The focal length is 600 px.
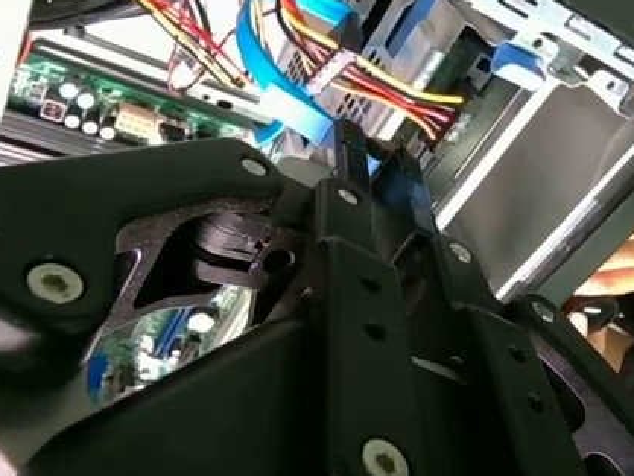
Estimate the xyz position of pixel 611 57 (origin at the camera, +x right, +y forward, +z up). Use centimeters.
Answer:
(9.1, 18.1, 5.6)

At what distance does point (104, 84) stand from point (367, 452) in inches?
11.66

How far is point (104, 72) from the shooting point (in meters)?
0.319

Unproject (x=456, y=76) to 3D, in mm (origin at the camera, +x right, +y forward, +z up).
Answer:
(47, 197, 54)

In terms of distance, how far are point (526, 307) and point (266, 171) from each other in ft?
0.191

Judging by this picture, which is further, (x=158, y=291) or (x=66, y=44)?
(x=66, y=44)

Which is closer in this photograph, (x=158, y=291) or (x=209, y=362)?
(x=209, y=362)

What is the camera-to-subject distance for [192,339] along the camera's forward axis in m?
0.461

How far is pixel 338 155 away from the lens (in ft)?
0.463

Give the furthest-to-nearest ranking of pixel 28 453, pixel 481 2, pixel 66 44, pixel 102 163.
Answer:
pixel 66 44 → pixel 481 2 → pixel 102 163 → pixel 28 453

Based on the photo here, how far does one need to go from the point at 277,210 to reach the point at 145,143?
0.247 m

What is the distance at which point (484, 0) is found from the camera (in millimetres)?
161

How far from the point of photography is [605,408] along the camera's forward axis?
0.337ft

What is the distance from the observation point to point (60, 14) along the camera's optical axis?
24.5 centimetres

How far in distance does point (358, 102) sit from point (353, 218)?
0.427ft

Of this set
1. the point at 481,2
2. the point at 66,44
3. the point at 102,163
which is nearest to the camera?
the point at 102,163

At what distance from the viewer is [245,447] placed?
69 mm

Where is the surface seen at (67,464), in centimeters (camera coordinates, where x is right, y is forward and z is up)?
(-2.4, 5.9, -2.2)

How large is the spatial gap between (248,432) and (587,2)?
0.151 m

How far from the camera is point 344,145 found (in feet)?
0.474

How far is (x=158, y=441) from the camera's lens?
65mm

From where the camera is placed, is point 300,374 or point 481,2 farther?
point 481,2

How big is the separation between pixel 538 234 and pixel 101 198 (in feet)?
0.643
